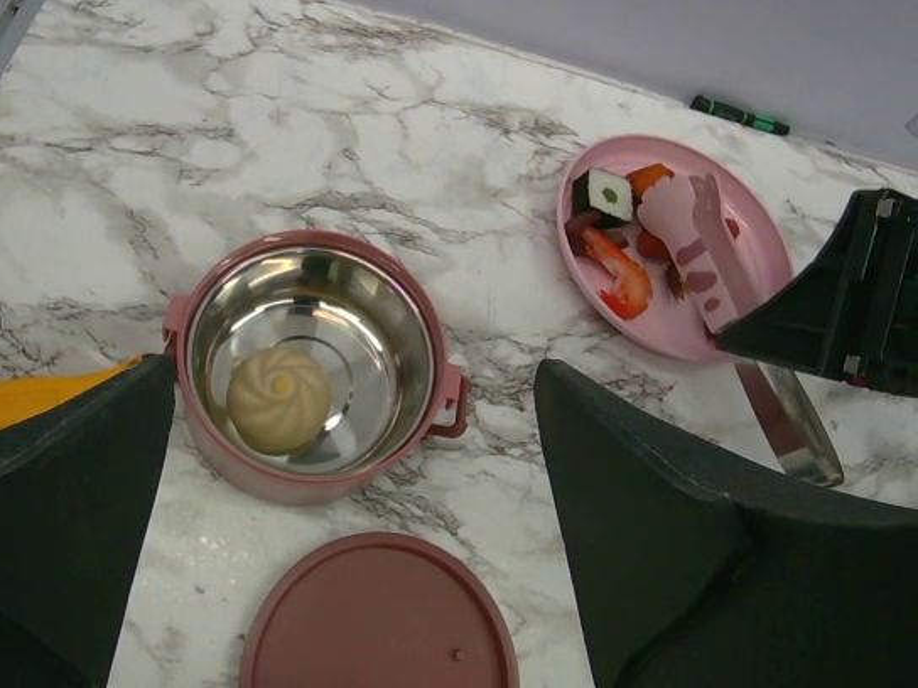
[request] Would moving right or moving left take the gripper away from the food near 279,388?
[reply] right
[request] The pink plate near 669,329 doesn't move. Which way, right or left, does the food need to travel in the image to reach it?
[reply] right
